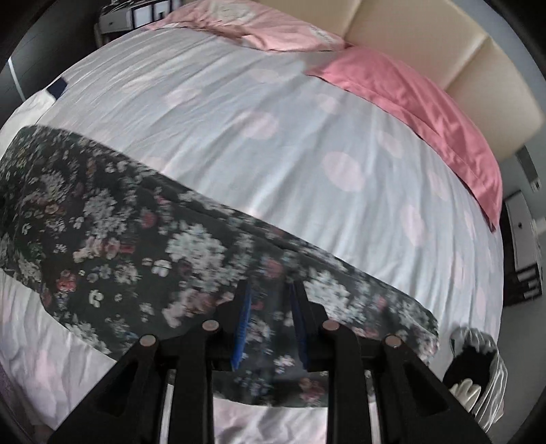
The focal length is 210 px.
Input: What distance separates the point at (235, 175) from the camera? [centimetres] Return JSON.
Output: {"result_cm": 26.7}
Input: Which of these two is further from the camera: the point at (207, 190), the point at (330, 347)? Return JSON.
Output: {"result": "point at (207, 190)"}
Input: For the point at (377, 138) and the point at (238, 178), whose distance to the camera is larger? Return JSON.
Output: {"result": "point at (377, 138)"}
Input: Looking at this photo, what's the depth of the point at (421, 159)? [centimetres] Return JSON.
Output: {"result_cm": 38.6}
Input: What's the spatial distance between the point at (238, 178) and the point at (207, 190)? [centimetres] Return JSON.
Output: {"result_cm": 4.3}
